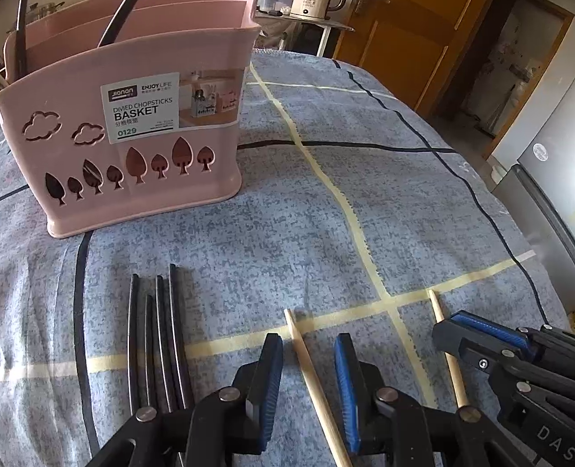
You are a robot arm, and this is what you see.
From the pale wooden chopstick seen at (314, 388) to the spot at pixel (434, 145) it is 12.0 in.
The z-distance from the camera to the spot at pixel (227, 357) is 4.6 in.
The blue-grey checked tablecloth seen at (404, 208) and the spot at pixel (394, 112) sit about 7.9 in from each other.
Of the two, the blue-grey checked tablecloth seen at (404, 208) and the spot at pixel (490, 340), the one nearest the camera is the spot at pixel (490, 340).
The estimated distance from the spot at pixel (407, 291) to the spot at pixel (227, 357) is 4.4 in.
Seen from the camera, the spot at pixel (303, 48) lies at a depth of 48.8 in.
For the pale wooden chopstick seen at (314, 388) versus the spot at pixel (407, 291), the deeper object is the spot at pixel (407, 291).
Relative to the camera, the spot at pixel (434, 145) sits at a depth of 11.5 in.
